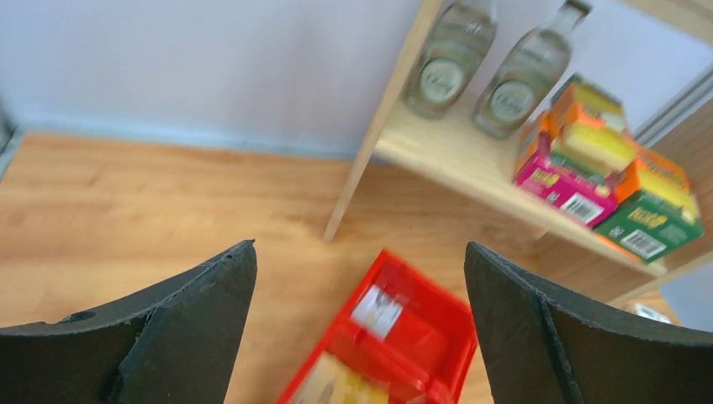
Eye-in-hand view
Determine whether the surface at x=584, y=207 or the surface at x=692, y=59 is closer to the camera.
The surface at x=584, y=207

Determine whether the surface at x=488, y=372 is positioned farther from the camera than the surface at x=62, y=120.
No

Which sits further from the lens, the surface at x=175, y=284 or the surface at x=537, y=241?
The surface at x=537, y=241

